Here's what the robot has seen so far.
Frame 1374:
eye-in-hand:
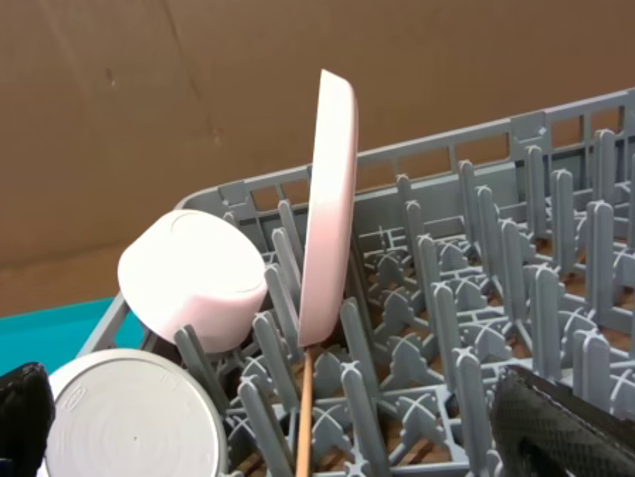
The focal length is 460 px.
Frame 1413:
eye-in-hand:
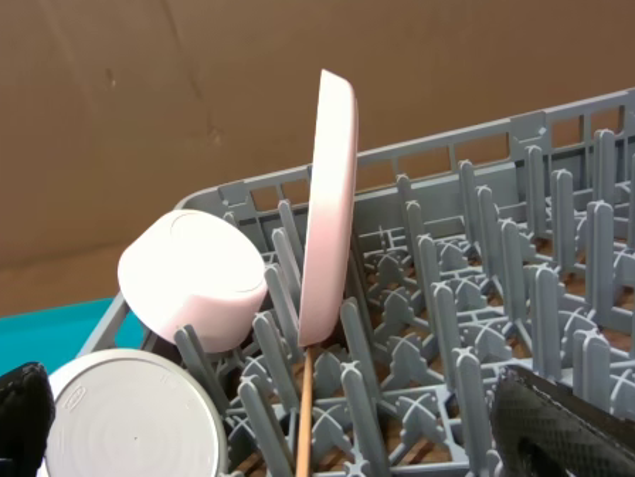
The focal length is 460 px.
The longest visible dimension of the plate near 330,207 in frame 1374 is 0.15 m.
